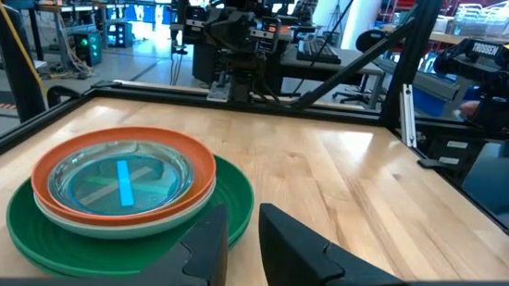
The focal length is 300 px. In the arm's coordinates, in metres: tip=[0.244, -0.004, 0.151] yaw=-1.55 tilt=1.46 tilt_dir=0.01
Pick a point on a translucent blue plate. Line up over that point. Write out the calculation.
Translucent blue plate: pixel (122, 181)
Where the gripper would land: below the picture
Offset right in the picture ≈ -0.109 m
Offset up in the picture ≈ 0.213 m
Picture right, in the arm's axes = (cos(yaw), sin(yaw)) = (cos(-1.55), sin(-1.55)) = (0.021, -1.000)
Picture up, in the arm's axes = (-sin(yaw), cos(yaw)) = (1.000, 0.021)
Move = offset right × picture right + offset up × picture up = -0.109 × (0.021, -1.000) + 0.213 × (1.000, 0.021) = (0.211, 0.113) m
Target = tip + move = (0.244, -0.004) + (0.211, 0.113) = (0.455, 0.109) m
Distance to move = √(0.211² + 0.113²) = 0.239 m
Lined up before the move (within 0.02 m)? 0.239 ≥ 0.02, so no
